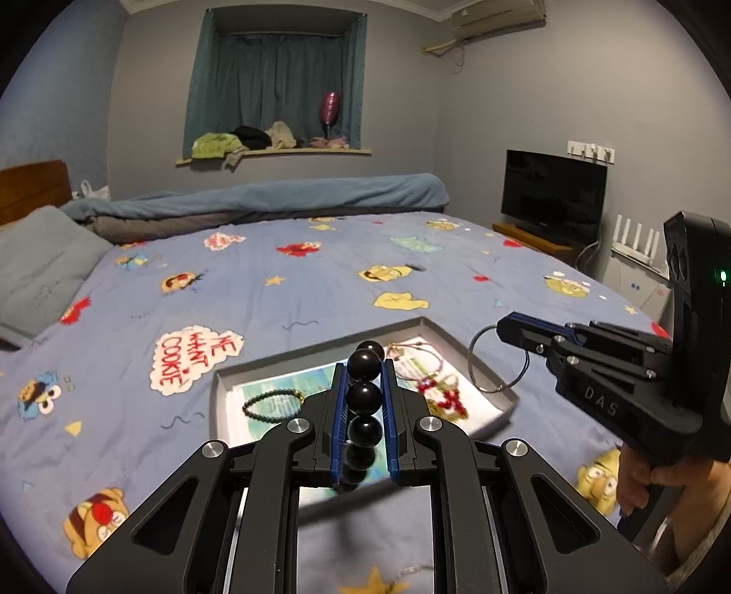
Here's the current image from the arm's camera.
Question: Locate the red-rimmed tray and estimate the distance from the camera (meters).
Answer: This photo doesn't show any red-rimmed tray.

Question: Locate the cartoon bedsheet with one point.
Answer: (274,293)

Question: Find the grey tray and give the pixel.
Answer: (454,346)

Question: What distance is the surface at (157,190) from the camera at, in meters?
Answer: 1.631 metres

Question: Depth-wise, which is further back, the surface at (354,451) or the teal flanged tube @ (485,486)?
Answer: This image doesn't seem to have a teal flanged tube in it.

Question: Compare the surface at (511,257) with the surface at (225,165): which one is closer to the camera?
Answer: The surface at (511,257)

